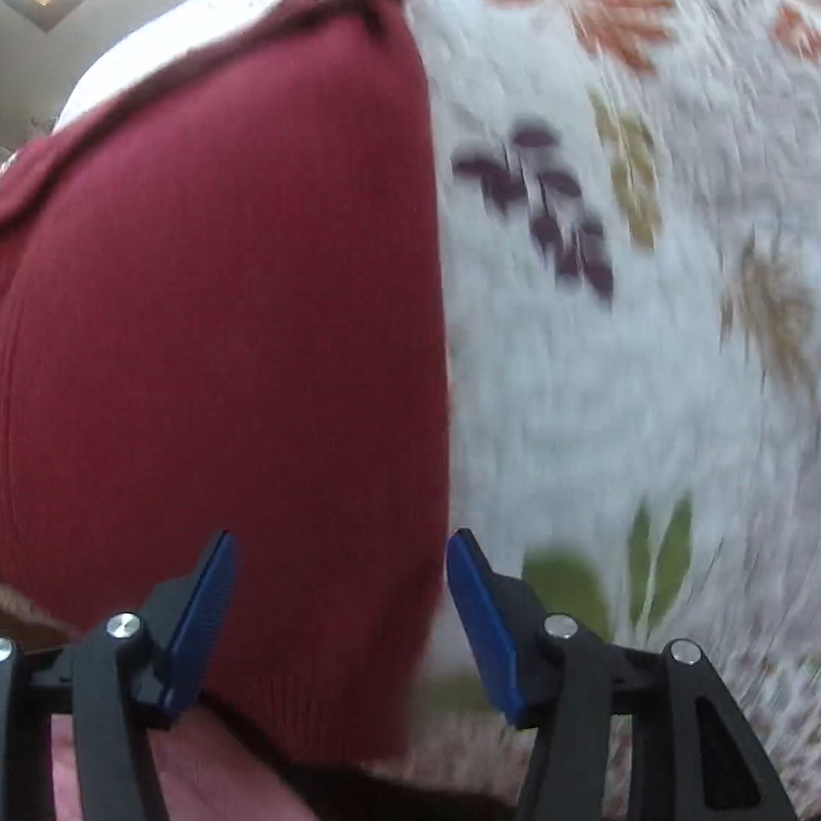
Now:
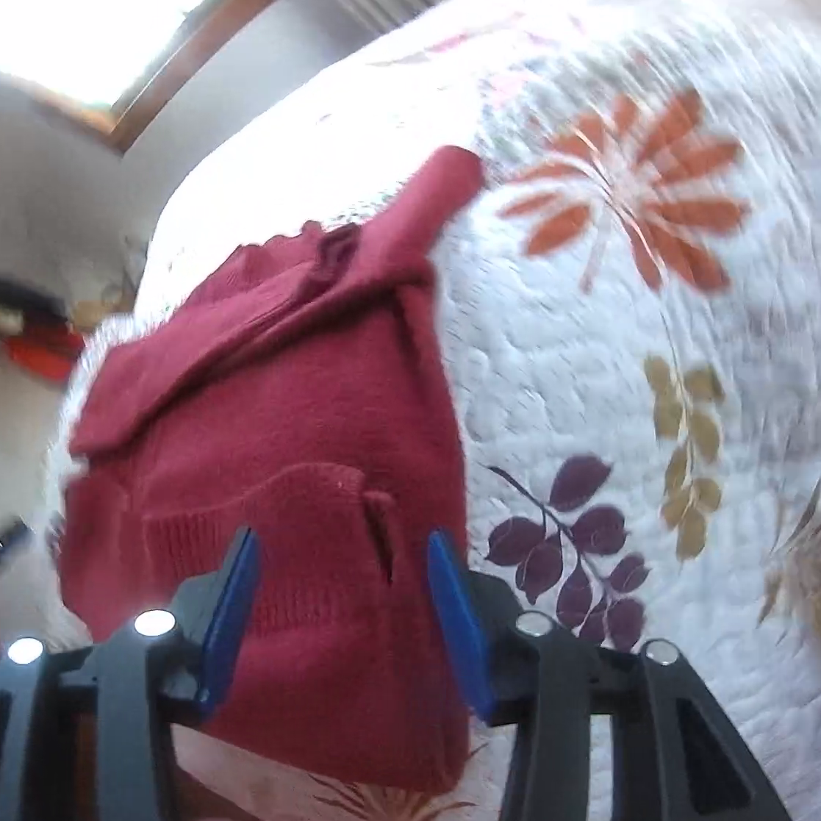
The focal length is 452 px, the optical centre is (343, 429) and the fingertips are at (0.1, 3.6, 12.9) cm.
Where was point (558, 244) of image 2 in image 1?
[512, 0]
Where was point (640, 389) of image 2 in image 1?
[583, 100]
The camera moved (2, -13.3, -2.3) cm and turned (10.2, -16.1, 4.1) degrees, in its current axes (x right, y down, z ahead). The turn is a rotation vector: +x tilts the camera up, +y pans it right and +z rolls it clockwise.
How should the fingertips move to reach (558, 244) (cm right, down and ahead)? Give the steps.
In image 1: (512, 0)
Lens distortion: too large to triangulate
Estimated depth ≈ 19.1 cm
Right of the camera ≈ 10.6 cm
Down from the camera ≈ -9.1 cm
Offset = (right, down, depth) − fingertips = (10.6, -9.1, 19.1) − (0.1, 3.6, 12.9) = (10.5, -12.7, 6.2) cm
Between the fingers? no
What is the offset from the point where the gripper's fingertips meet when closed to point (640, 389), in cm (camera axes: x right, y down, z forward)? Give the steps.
In image 1: (583, 100)
Lens distortion: too large to triangulate
Estimated depth ≈ 17.3 cm
Right of the camera ≈ 13.6 cm
Down from the camera ≈ -1.8 cm
Offset = (right, down, depth) − fingertips = (13.6, -1.8, 17.3) − (0.1, 3.6, 12.9) = (13.5, -5.4, 4.4) cm
Between the fingers? no
